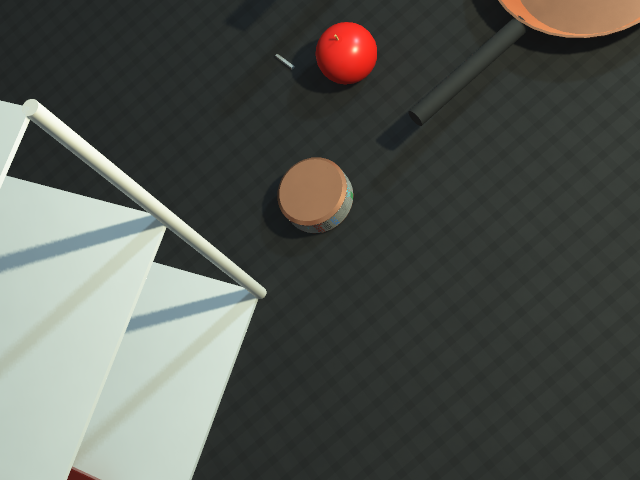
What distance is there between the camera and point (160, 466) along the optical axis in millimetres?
1317

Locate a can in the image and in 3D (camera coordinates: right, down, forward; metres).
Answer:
(315, 195), at (-0.005, -0.051, 1.337)

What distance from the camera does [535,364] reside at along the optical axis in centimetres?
122.7

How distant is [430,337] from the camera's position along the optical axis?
50.13 inches

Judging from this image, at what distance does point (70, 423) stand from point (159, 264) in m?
0.35

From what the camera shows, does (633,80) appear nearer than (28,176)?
Yes

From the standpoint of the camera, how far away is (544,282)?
125.4 cm

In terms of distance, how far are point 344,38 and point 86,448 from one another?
0.57m

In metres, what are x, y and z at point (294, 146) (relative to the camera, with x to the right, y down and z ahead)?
(-0.031, -0.114, 1.408)

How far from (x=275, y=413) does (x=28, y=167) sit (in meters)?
0.49

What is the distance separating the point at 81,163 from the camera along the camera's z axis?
149.9 cm

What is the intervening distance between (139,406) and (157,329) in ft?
0.31

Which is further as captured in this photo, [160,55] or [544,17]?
[160,55]

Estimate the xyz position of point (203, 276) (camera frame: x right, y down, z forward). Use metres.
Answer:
(-0.139, 0.043, 1.381)

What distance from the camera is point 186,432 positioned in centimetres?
132.1

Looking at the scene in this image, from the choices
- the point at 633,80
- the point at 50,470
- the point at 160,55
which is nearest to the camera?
the point at 50,470

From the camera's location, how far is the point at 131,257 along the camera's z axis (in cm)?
112.6

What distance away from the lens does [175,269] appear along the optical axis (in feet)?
4.58
